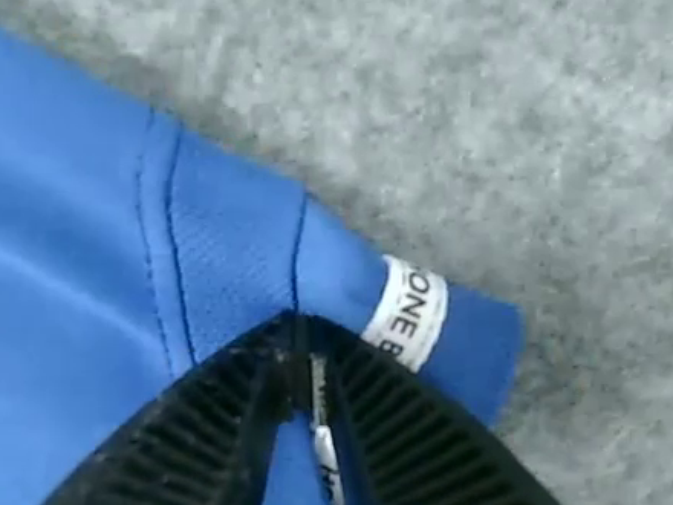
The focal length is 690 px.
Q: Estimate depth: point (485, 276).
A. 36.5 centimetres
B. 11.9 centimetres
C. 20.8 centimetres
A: B. 11.9 centimetres
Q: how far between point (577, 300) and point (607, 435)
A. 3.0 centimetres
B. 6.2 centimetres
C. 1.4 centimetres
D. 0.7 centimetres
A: A. 3.0 centimetres
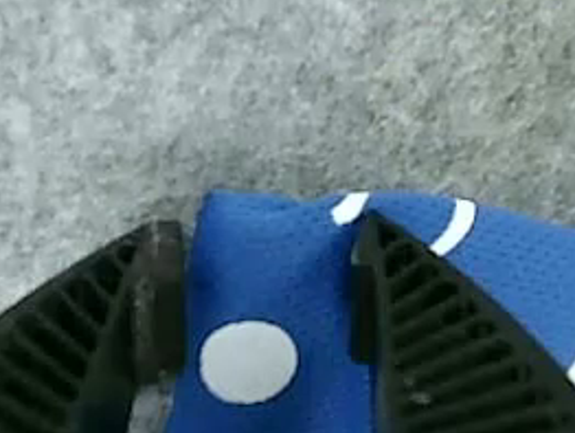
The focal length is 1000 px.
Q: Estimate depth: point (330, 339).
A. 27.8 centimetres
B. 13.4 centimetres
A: B. 13.4 centimetres
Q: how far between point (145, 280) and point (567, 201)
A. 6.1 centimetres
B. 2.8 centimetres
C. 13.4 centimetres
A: A. 6.1 centimetres
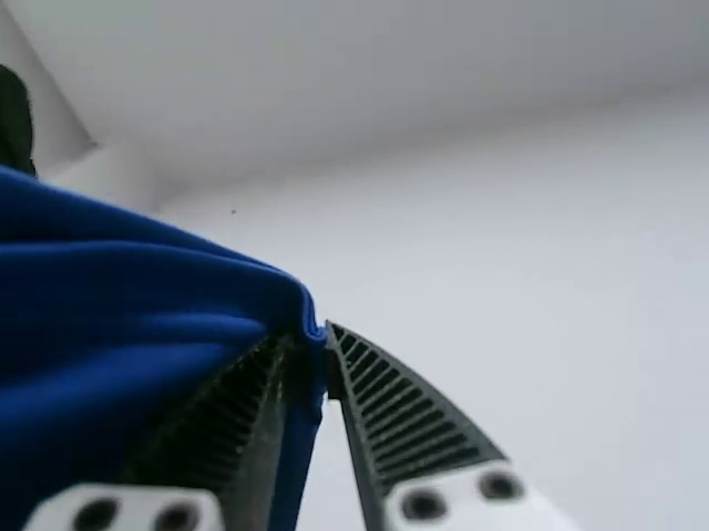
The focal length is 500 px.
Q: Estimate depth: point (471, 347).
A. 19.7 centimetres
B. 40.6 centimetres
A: B. 40.6 centimetres
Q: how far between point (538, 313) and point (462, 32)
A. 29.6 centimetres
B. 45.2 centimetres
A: B. 45.2 centimetres
